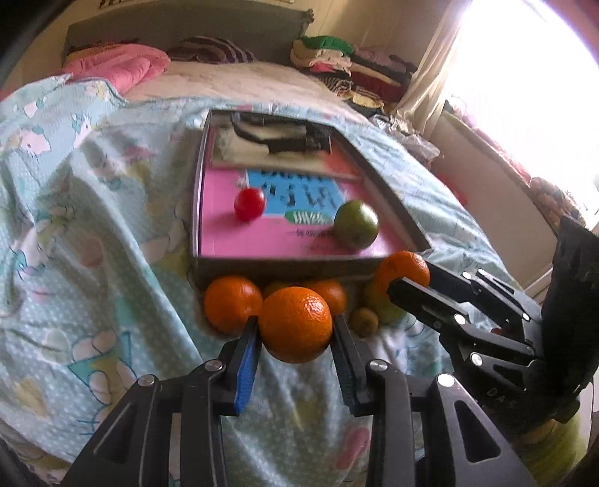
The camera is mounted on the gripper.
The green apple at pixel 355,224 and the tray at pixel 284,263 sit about 81 mm from each other.
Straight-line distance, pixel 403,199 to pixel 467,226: 193 mm.
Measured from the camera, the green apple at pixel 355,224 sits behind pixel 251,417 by 78 mm.
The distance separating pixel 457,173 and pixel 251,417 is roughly 1833 mm.
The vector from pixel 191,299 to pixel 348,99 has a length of 1721 mm.
